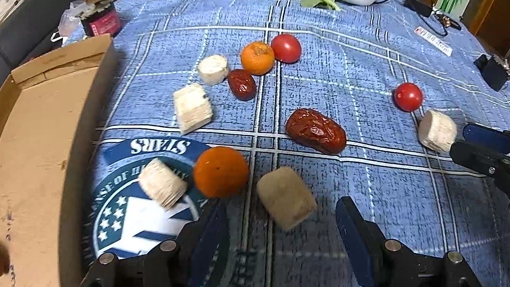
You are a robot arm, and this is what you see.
**Question:** Which way should a wrist camera swing, right or left, to re-center its view from the dark red date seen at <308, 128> to the orange seen at <221, 170>?
**Answer:** Left

**Question:** For a person standing opposite the camera and facing it, which side of the orange seen at <221, 170> is the dark red date on from their point of view, right or left?
**Answer:** Left

